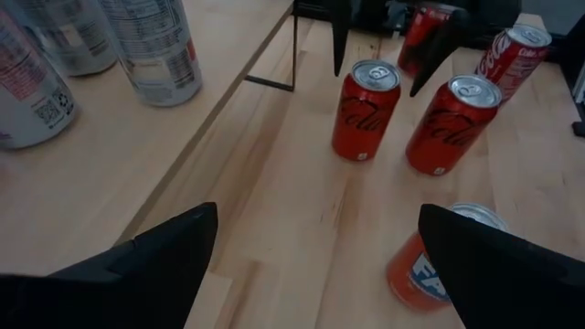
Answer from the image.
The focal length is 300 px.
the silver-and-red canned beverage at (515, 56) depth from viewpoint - 0.379 meters.
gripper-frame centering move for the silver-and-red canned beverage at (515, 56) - Right by 0.274 meters and up by 0.062 meters.
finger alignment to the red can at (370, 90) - Right by 0.069 meters and up by 0.026 meters.
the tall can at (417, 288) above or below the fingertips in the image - Below.
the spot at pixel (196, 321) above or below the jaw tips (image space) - Below.
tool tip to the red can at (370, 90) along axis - 0.223 meters.
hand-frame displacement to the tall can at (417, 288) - Right by 0.098 meters, down by 0.134 meters and forward by 0.113 meters.
